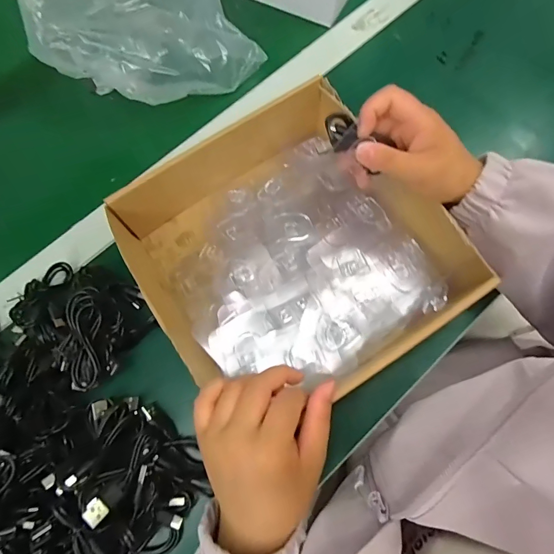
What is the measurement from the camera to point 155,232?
397mm

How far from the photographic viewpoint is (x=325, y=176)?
0.382 meters

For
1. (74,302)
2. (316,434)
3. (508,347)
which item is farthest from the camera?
(508,347)

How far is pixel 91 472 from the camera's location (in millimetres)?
284

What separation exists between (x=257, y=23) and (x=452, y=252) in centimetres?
38.2

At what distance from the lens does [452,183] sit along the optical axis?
0.300m

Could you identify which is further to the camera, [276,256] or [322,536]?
[276,256]

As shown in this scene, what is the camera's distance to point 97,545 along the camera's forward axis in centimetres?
27.7

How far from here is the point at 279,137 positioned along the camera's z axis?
1.291 ft

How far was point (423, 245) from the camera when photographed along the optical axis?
0.360 meters

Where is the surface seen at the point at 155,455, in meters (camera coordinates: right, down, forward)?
(-0.101, 0.148, 0.321)

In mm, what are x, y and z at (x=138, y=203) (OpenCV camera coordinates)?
(-128, -68, 358)

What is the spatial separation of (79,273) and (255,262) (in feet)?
0.566

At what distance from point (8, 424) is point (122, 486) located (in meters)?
0.107

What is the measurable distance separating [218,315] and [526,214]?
26.3cm

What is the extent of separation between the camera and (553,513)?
0.490ft

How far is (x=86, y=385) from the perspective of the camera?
1.078ft

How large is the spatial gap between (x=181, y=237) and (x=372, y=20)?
35.4cm

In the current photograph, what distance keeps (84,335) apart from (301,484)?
0.211 metres

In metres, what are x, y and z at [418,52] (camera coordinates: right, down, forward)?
(0.170, -0.270, 0.465)

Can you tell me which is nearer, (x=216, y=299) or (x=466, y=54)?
(x=216, y=299)

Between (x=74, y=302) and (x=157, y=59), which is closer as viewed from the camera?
(x=74, y=302)

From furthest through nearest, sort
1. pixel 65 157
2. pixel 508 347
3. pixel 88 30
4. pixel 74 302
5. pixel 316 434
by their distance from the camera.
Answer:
pixel 65 157, pixel 508 347, pixel 88 30, pixel 74 302, pixel 316 434
